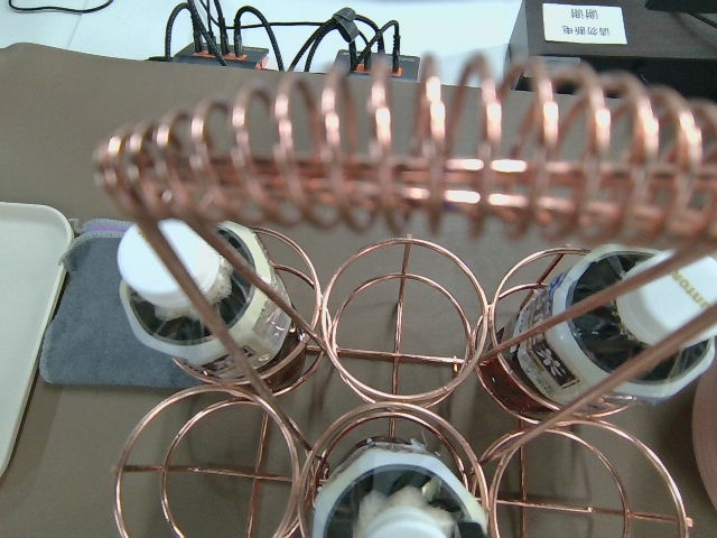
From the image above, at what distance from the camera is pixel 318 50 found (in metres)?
0.591

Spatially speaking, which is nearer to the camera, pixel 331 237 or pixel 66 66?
pixel 331 237

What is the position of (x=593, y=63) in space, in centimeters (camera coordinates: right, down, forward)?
(23.3, -20.4, 51.7)

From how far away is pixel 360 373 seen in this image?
37.0 centimetres

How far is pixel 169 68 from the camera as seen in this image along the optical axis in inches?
18.46

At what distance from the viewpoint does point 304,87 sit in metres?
0.090

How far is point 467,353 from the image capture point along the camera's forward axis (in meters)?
0.313

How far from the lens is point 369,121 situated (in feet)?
1.451

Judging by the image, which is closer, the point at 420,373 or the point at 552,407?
the point at 552,407

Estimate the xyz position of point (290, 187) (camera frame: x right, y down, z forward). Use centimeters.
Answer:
(-0.9, -1.0, 6.5)

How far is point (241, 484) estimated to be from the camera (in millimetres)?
346

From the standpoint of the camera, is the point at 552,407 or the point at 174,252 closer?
the point at 174,252

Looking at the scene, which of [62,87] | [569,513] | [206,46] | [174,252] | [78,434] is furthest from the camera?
[206,46]

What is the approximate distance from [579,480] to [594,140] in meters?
0.342

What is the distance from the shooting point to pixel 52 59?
0.470 m

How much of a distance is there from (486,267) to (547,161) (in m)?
0.344

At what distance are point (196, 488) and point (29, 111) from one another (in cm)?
35.6

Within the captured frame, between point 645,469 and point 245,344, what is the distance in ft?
0.944

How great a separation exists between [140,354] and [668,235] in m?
0.365

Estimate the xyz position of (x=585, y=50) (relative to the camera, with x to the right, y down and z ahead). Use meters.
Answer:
(0.223, -0.214, 0.511)

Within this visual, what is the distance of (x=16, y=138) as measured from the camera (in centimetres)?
44.7

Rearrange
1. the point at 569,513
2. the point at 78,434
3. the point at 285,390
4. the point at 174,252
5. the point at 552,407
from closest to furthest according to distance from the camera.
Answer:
the point at 174,252 < the point at 552,407 < the point at 285,390 < the point at 569,513 < the point at 78,434

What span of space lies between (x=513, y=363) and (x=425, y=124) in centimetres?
23.1
